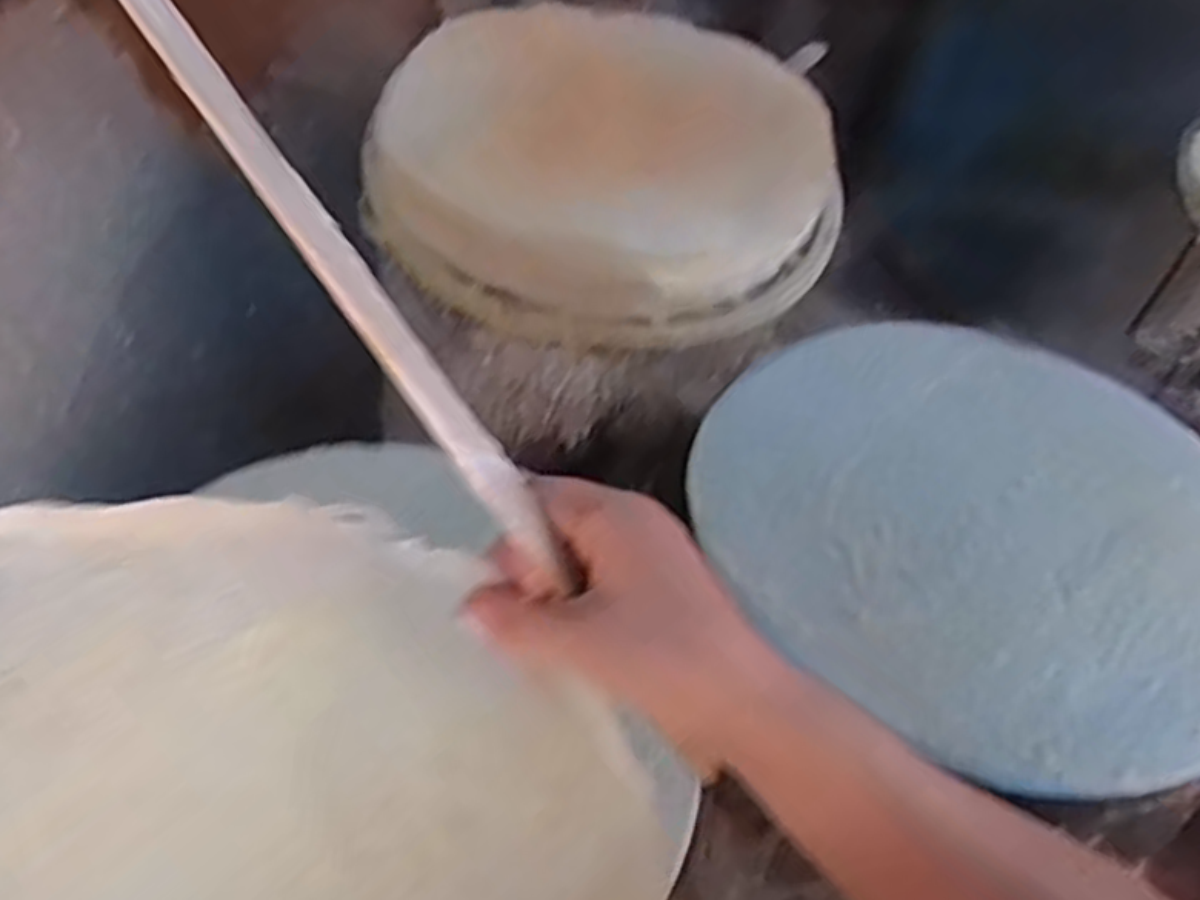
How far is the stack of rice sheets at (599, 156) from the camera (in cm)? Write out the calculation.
Endpoints: (362, 179), (841, 179)
Actual span ≈ 40.7 cm
Span in the image = 841 − 362 = 479 px
Focal length ≈ 1010 px
Depth = focal length × actual span / span in the image = 1010 × 40.7 / 479 = 85.8 cm
